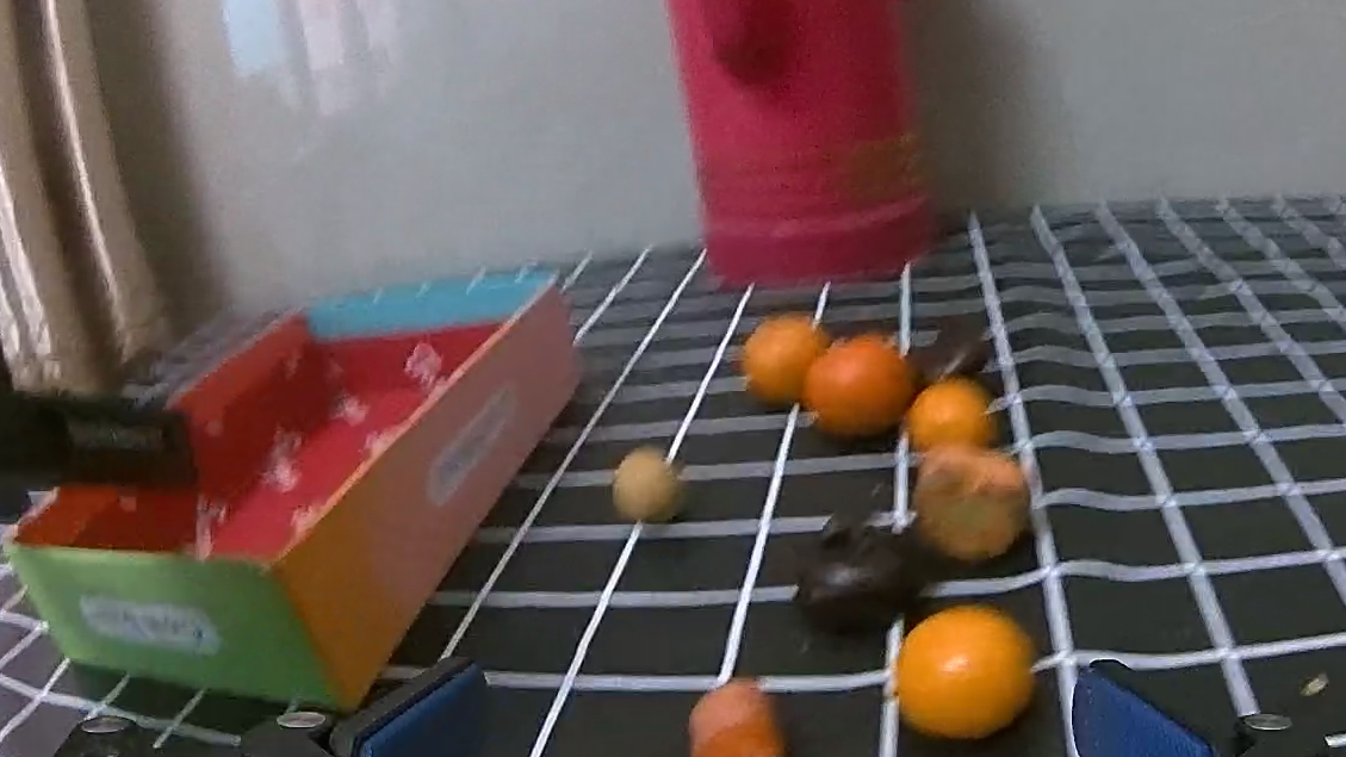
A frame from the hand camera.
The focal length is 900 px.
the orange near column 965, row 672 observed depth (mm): 193
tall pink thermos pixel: column 798, row 11
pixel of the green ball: Not in the image
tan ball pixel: column 649, row 484
